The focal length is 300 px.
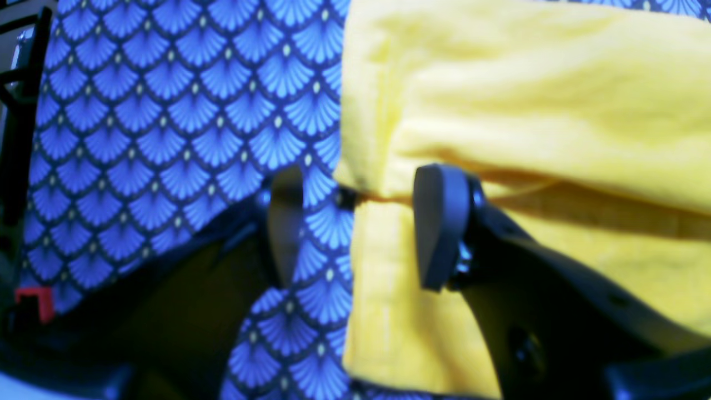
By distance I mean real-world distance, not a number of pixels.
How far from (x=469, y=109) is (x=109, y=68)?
221 mm

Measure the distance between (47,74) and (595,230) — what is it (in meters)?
0.340

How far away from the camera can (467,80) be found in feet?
0.423

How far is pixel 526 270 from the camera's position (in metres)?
0.068

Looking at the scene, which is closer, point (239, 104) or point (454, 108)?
point (454, 108)

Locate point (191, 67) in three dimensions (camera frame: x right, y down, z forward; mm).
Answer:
(-102, -81, 179)

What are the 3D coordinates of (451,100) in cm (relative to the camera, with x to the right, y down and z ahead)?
(3.9, -4.5, 13.1)

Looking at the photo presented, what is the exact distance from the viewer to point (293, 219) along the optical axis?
104 millimetres

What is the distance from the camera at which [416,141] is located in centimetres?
13.5

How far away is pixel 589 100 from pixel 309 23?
14.1 cm

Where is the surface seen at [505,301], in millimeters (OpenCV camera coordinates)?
(36, 25, 75)

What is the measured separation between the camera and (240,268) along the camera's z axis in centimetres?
8.0

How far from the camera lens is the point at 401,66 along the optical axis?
0.431 feet

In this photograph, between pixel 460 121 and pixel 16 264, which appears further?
pixel 16 264

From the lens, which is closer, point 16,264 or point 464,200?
point 464,200

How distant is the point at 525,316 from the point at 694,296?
0.378 ft

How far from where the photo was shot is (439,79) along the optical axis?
132 millimetres

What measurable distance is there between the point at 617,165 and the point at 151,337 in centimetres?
15.2

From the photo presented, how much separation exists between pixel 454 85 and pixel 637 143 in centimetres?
7.3

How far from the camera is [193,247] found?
0.069 metres

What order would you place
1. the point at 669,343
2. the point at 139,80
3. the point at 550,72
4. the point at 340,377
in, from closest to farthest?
the point at 669,343, the point at 550,72, the point at 340,377, the point at 139,80

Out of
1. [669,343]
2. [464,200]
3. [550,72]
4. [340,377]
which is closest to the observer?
[669,343]

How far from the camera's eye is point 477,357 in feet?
0.447
